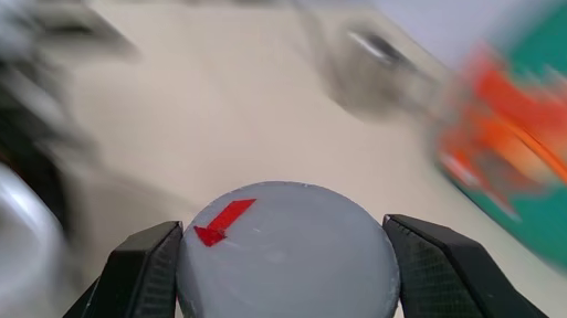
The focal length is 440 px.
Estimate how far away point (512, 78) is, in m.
0.45
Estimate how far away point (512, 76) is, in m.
0.45
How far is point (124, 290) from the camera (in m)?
0.07
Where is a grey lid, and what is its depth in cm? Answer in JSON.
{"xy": [287, 299], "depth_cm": 8.5}
